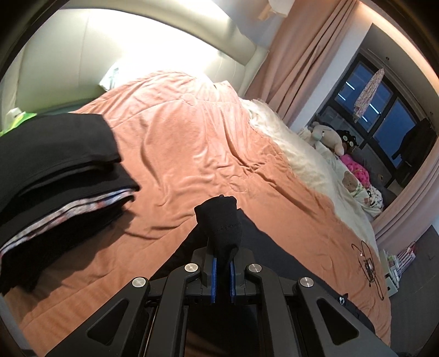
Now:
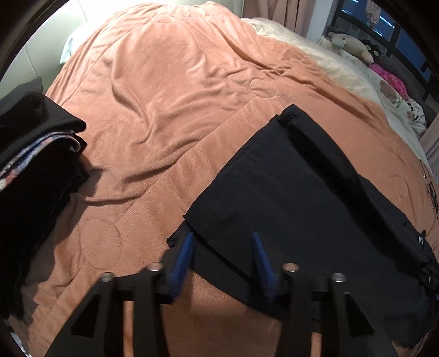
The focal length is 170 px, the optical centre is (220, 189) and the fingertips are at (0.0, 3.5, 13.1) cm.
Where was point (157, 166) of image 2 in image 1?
[170, 225]
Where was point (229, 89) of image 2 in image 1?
[216, 180]
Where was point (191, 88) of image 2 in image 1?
[192, 172]
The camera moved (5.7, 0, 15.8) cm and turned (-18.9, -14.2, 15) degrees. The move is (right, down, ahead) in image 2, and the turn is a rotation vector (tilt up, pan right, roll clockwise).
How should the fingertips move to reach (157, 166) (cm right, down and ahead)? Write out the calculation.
In image 1: (170, 225)
Lens distortion: small
Without the rotation = (170, 225) rotated by (18.9, 14.2, -15) degrees = (217, 174)
Parallax in x = 217 - 157 = 60 px
Pixels from centre = 217 - 220 = -3 px
Depth = (focal length * move right - pixels from centre * move ahead) / parallax = (170 * 5.7 - (-3) * 15.8) / 60 = (969 - (-47.4)) / 60 = 1016.4 / 60 = 16.9 cm
Right of the camera ≈ -6.6 cm
Down from the camera ≈ -2.4 cm
From the fingertips = (right, down, depth) - fingertips = (-6.6, -2.4, 16.9) - (0.0, 3.5, 13.1) = (-6.6, -5.9, 3.8) cm
Would closing now pinch that exact spot? no
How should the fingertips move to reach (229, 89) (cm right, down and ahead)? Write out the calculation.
In image 1: (216, 180)
Lens distortion: too large to triangulate
Depth ≈ 27.3 cm
Right of the camera ≈ 1.6 cm
Down from the camera ≈ -18.6 cm
From the fingertips = (right, down, depth) - fingertips = (1.6, -18.6, 27.3) - (0.0, 3.5, 13.1) = (1.6, -22.1, 14.2) cm
Would closing now pinch that exact spot? no
